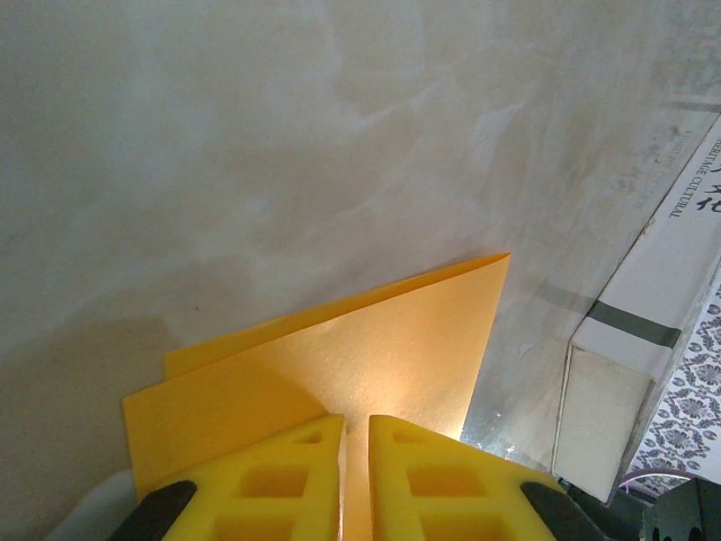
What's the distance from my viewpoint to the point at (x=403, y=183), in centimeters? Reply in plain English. The estimated depth of the point at (x=403, y=183) from the camera is 8.2cm.
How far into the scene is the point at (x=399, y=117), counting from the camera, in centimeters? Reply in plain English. The camera is separated from the point at (x=399, y=117) by 7.5cm.
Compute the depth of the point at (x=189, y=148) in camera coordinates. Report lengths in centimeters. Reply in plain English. As far as I can tell, the point at (x=189, y=148) is 5.1cm from the camera.
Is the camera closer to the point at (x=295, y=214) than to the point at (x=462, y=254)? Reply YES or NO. YES
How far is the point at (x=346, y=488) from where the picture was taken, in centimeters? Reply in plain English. Seen from the camera, the point at (x=346, y=488) lies at a depth of 10.7cm.
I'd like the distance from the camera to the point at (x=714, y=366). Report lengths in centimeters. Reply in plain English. From the lens, the point at (x=714, y=366) is about 58.0cm away.
